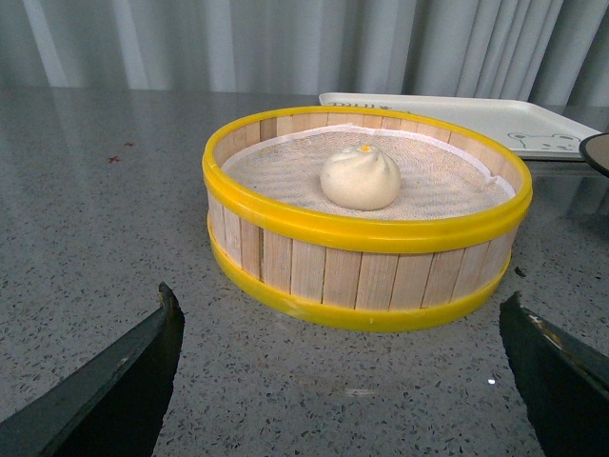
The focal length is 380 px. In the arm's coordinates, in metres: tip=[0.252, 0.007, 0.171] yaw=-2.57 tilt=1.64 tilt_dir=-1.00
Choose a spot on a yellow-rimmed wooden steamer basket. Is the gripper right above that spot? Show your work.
Yellow-rimmed wooden steamer basket: pixel (362, 276)
Spot straight below the gripper: below the picture
Gap right in the picture ≈ 0.020 m
Gap up in the picture ≈ 0.076 m
Picture right, in the arm's axes = (cos(yaw), sin(yaw)) = (cos(-2.57), sin(-2.57)) = (-0.841, -0.541)
Picture up, in the arm's axes = (-sin(yaw), cos(yaw)) = (0.541, -0.841)
Move = gap right · picture right + gap up · picture up = 0.020 · (-0.841, -0.541) + 0.076 · (0.541, -0.841) = (0.024, -0.075) m
Goal = tip + move = (0.252, 0.007) + (0.024, -0.075) = (0.276, -0.068) m
Length of the move = √(0.024² + (-0.075)²) = 0.079 m
Lined up (within 0.02 m)? 0.079 ≥ 0.02, so no
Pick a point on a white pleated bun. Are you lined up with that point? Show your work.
White pleated bun: pixel (361, 177)
Spot straight below the gripper: below the picture
Gap right in the picture ≈ 0.030 m
Gap up in the picture ≈ 0.161 m
Picture right, in the arm's axes = (cos(yaw), sin(yaw)) = (cos(-2.57), sin(-2.57)) = (-0.841, -0.541)
Picture up, in the arm's axes = (-sin(yaw), cos(yaw)) = (0.541, -0.841)
Move = gap right · picture right + gap up · picture up = 0.030 · (-0.841, -0.541) + 0.161 · (0.541, -0.841) = (0.062, -0.152) m
Goal = tip + move = (0.252, 0.007) + (0.062, -0.152) = (0.314, -0.145) m
Length of the move = √(0.062² + (-0.152)²) = 0.164 m
Lined up (within 0.02 m)? 0.164 ≥ 0.02, so no
